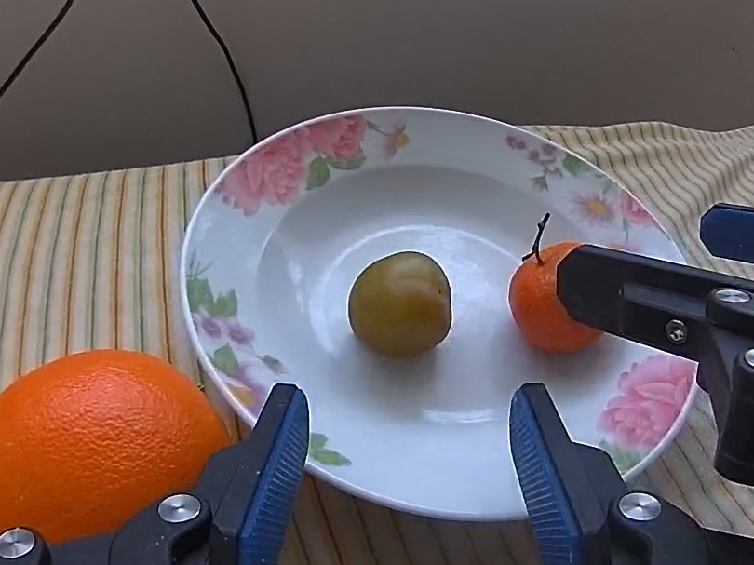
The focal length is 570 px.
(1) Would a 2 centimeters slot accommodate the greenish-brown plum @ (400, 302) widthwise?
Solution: No
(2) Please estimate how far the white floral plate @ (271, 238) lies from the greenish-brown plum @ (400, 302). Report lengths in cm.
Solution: 5.7 centimeters
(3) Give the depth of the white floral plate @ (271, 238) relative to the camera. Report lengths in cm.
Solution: 19.8 centimeters
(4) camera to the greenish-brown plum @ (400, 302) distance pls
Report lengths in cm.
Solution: 17.2 centimeters
